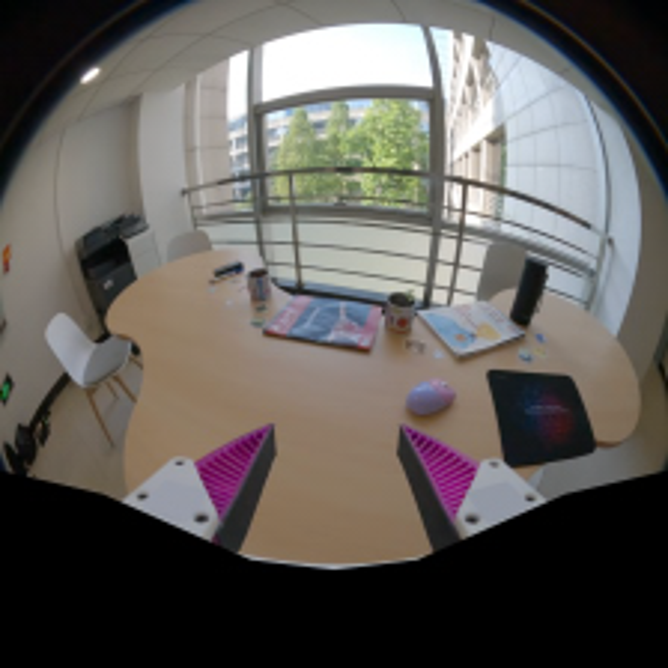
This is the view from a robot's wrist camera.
distance between the point at 472,272 and the point at 249,210 (m) = 2.0
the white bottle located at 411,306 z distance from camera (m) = not in this picture
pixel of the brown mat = brown mat not found
pixel of the round wooden table = 269,404
